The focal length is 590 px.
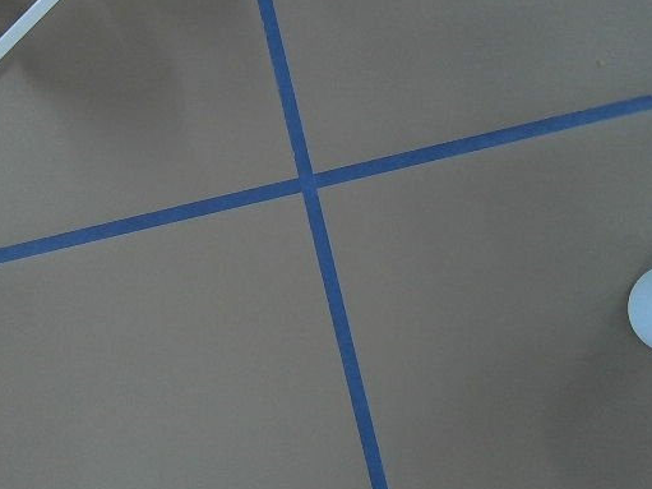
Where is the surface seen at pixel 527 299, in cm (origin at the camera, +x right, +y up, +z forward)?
(13.1, -3.6, 39.3)

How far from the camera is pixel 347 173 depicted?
395 millimetres

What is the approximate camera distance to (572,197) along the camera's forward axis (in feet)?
1.303

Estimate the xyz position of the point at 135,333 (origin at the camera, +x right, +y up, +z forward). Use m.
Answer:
(-0.126, -0.059, 0.387)

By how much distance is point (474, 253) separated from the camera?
0.394 metres

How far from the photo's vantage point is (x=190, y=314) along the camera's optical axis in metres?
0.389

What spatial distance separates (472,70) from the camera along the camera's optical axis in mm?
400

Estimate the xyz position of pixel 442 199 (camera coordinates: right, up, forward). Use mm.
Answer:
(76, 29, 395)

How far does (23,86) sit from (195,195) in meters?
0.139

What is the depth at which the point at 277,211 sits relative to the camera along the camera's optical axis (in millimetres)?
393

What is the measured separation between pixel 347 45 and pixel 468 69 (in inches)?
3.22

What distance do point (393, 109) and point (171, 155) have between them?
151 mm

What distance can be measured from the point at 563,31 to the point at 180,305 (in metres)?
0.312

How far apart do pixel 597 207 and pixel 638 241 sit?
35 millimetres

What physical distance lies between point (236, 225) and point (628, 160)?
0.261m

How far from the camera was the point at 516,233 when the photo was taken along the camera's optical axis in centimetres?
39.5

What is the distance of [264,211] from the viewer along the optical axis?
0.393 metres

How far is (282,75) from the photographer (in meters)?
0.397
